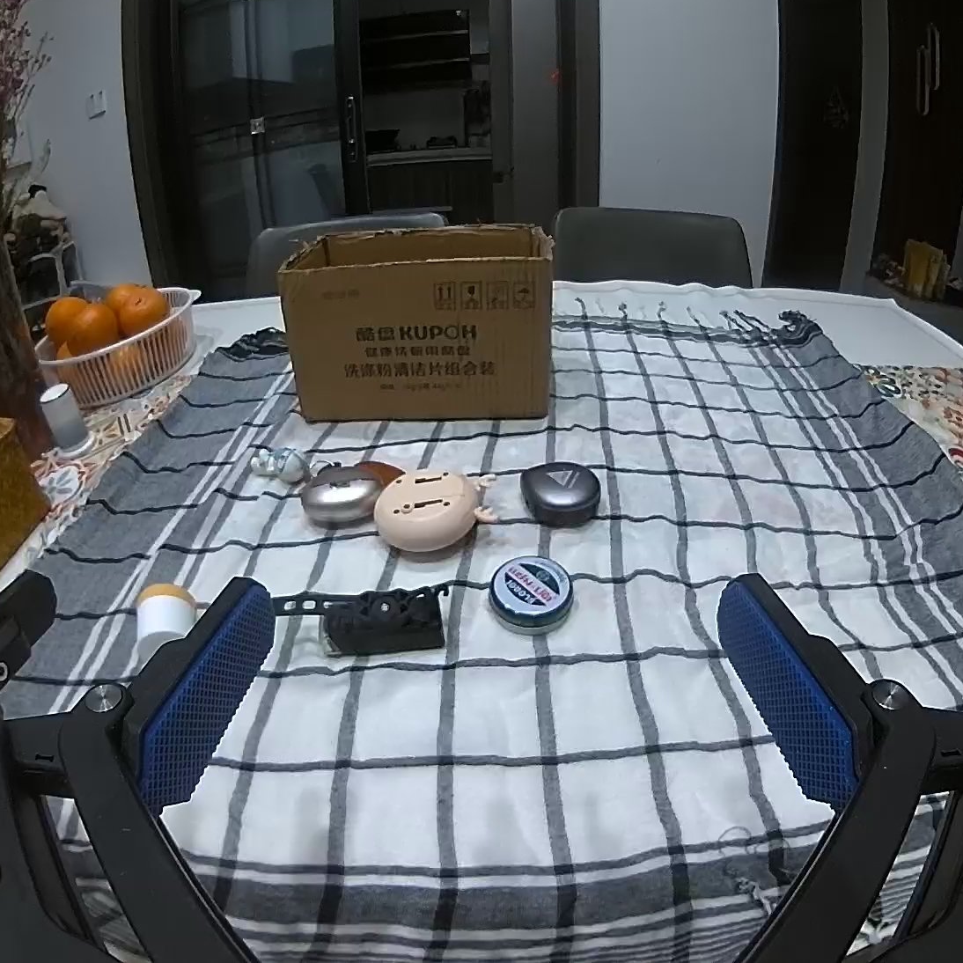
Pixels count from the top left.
**Question:** For a product photo, which of the beige round toy @ (424, 511) or the cardboard box @ (420, 321) would fit in the smaller light tent?
**Answer:** the beige round toy

**Question:** Is the arm more likely to bump nearby things while moving the cardboard box @ (420, 321) than while moving the beige round toy @ (424, 511)?
**Answer:** yes

